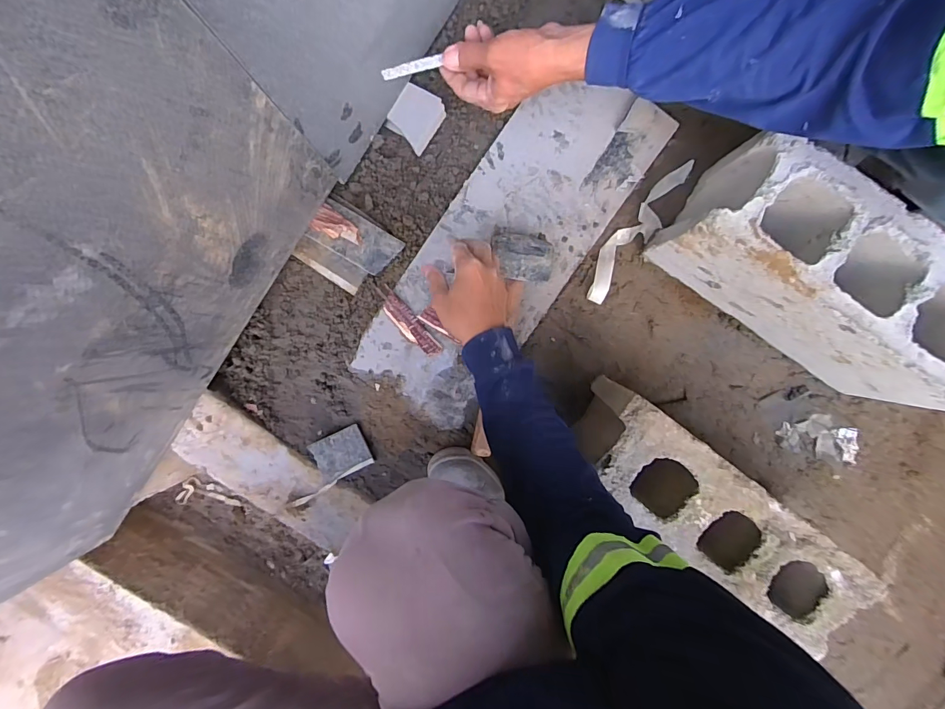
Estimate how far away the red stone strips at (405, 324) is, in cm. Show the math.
Endpoints: (377, 286), (436, 354)
Physical size ≈ 14.2 cm
Apparent size = √((436 − 377)² + (354 − 286)²) = 90 px
Focal length ≈ 420 px
Distance from the camera = focal length × physical size ÷ apparent size = 420 × 14.2 ÷ 90 = 66.3 cm
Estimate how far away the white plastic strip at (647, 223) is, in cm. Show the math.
Endpoints: (693, 160), (586, 294)
Physical size ≈ 26.7 cm
Apparent size = √((693 − 586)² + (294 − 160)²) = 171 px
Distance from the camera = focal length × physical size ÷ apparent size = 420 × 26.7 ÷ 171 = 65.6 cm
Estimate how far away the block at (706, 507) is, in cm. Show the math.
Endpoints: (582, 418), (850, 619)
Physical size ≈ 48.2 cm
Apparent size = √((850 − 582)² + (619 − 418)²) = 335 px
Distance from the camera = focal length × physical size ÷ apparent size = 420 × 48.2 ÷ 335 = 60.4 cm
